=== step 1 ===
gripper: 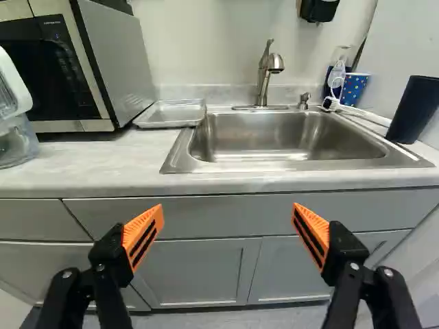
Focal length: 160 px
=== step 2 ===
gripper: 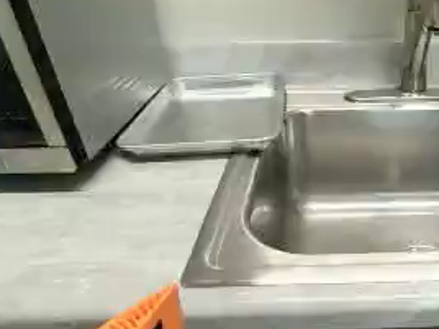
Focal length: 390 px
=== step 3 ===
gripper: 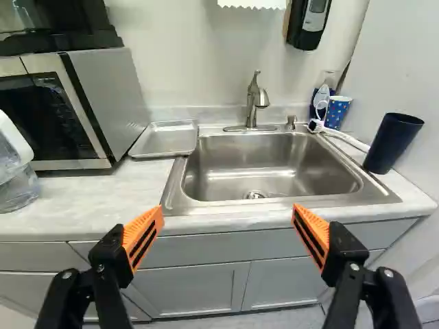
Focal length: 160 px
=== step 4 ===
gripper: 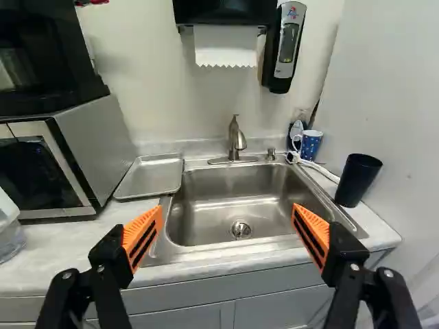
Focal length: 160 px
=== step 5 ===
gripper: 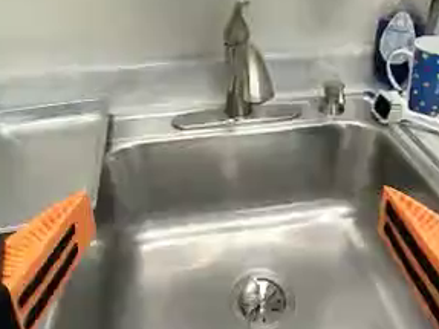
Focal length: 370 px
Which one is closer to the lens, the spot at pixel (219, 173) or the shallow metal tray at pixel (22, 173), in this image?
The shallow metal tray at pixel (22, 173).
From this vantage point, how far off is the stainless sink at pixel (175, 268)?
715 millimeters.
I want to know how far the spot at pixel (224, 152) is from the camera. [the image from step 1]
777 millimeters.
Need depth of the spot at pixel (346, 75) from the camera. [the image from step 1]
650 millimeters.
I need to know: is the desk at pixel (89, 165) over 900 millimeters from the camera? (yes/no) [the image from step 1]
No.
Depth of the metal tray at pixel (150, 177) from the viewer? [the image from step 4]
711 millimeters.
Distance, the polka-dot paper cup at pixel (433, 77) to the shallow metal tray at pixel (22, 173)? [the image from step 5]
733 millimeters.
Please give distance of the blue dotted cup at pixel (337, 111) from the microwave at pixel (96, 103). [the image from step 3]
856 millimeters.
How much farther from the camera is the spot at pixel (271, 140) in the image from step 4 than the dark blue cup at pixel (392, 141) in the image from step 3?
458 millimeters.
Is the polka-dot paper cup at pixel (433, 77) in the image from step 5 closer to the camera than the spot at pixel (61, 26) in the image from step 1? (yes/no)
No.
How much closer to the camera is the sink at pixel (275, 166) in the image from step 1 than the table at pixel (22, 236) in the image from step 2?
135 millimeters.
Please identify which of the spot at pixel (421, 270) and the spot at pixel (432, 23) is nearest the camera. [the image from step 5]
The spot at pixel (421, 270).
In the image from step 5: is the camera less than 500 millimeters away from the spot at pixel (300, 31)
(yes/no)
No.
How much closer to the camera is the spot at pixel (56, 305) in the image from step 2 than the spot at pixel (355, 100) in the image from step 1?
276 millimeters.
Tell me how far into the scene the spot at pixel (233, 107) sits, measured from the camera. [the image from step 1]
751 millimeters.
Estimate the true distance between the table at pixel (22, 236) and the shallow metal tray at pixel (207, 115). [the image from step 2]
340 millimeters.
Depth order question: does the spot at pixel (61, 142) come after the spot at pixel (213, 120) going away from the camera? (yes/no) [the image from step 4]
No.
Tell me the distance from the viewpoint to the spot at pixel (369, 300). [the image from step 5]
656 millimeters.
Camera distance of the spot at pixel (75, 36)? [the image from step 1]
331 millimeters.
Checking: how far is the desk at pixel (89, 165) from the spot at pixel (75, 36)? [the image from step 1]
276 millimeters.
